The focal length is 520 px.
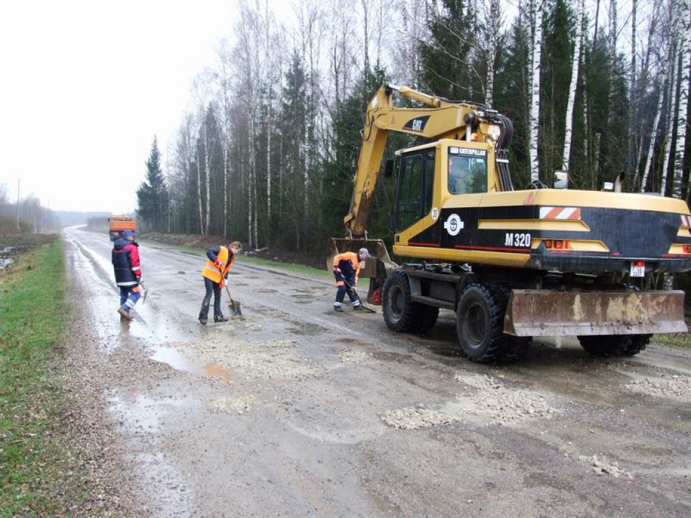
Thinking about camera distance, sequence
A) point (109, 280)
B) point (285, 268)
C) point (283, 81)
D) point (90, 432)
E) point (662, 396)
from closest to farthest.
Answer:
point (90, 432) < point (662, 396) < point (109, 280) < point (285, 268) < point (283, 81)

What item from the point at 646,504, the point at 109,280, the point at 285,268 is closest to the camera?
the point at 646,504

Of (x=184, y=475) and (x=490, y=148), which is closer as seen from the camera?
(x=184, y=475)

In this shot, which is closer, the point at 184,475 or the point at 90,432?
the point at 184,475

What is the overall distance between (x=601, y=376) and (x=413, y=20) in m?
20.9

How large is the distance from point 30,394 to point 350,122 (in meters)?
20.2

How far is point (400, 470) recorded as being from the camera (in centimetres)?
400

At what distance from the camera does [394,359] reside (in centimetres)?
730

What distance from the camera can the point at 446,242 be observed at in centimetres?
784

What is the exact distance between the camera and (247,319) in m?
10.2

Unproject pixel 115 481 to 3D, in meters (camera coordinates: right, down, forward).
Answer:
(-1.67, 1.61, 3.80)

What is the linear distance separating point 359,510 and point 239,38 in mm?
33420

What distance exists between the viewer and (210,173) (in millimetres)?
52719

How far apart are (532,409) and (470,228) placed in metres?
2.78

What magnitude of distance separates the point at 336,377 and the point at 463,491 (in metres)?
2.87

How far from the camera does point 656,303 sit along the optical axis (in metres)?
6.86

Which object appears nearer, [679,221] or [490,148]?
[679,221]

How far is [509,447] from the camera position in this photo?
4418 millimetres

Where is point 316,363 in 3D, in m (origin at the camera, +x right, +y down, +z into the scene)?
(-0.39, 1.40, 6.99)

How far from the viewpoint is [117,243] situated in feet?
34.0

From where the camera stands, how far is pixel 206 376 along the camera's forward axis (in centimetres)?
645

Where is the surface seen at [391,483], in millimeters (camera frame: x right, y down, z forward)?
(332, 1637, 3820)

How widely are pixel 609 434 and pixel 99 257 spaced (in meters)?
28.7
